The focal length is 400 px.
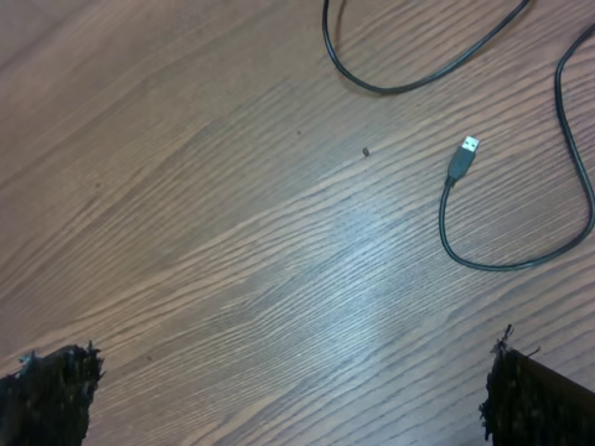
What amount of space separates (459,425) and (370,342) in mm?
96

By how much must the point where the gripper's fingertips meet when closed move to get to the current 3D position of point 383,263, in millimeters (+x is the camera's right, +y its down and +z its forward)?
(79, 2, 273)

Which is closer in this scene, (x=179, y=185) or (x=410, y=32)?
(x=410, y=32)

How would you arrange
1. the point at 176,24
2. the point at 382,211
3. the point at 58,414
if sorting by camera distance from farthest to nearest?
the point at 176,24, the point at 382,211, the point at 58,414

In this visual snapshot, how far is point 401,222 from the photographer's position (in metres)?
0.369

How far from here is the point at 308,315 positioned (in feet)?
1.242

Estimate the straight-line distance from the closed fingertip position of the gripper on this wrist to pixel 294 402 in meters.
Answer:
0.304

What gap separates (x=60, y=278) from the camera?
18.31 inches

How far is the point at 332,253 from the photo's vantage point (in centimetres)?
38.2

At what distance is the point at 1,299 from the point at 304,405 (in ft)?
1.283

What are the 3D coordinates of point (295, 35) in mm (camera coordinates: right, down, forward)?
(-2, -202, 431)

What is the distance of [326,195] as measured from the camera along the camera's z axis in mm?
393

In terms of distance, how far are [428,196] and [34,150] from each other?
48.2 cm

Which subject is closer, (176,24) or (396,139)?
(396,139)

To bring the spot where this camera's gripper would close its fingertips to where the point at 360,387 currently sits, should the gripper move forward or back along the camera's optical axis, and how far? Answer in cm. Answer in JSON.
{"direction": "forward", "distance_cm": 26.1}

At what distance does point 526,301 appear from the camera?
1.086 feet

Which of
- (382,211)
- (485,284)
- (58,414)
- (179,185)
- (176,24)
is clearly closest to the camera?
(58,414)

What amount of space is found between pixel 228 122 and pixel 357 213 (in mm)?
175

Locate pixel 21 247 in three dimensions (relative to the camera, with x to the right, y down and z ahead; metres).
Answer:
(-0.338, 0.030, 0.488)

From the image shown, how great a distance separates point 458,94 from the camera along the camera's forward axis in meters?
0.374

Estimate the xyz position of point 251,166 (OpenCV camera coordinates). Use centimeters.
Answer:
(-4.8, -5.9, 42.0)

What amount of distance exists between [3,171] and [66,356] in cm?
55.6

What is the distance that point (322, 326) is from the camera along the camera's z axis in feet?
1.225

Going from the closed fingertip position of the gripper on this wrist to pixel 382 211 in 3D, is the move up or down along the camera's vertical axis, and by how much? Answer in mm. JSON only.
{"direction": "up", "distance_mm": 45}

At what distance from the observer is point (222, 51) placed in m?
0.453

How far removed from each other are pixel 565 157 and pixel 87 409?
0.385 m

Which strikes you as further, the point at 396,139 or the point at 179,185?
the point at 179,185
